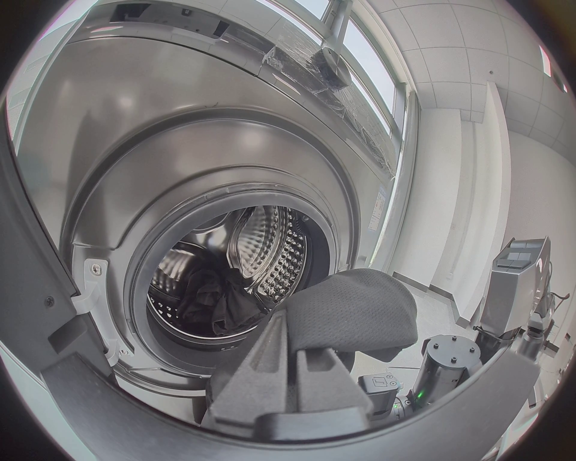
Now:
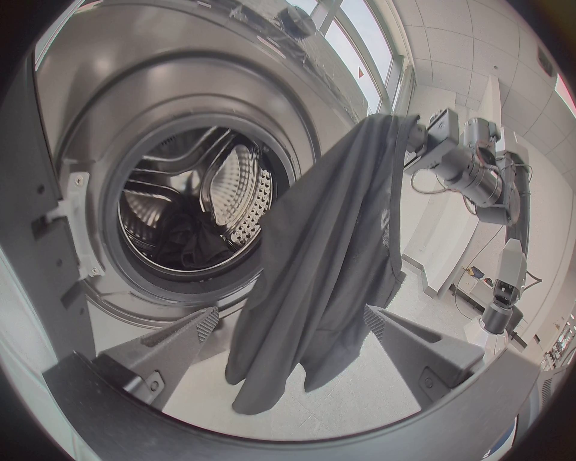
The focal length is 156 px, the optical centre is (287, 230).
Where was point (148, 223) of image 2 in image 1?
[172, 276]
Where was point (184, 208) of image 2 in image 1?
[210, 263]
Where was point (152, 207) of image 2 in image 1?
[175, 259]
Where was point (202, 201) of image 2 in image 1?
[229, 257]
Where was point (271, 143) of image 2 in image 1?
[313, 214]
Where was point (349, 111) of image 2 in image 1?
[382, 163]
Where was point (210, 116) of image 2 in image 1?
[250, 194]
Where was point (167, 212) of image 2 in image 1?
[192, 266]
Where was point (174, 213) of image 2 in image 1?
[199, 268]
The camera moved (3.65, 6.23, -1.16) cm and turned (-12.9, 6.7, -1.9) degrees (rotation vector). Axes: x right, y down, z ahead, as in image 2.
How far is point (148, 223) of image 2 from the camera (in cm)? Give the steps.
Match in image 1: (172, 276)
Lens distortion: too large to triangulate
Depth by eye ≈ 37.6 cm
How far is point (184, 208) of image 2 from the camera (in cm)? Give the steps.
Match in image 1: (210, 263)
Lens distortion: too large to triangulate
Depth by eye ≈ 42.3 cm
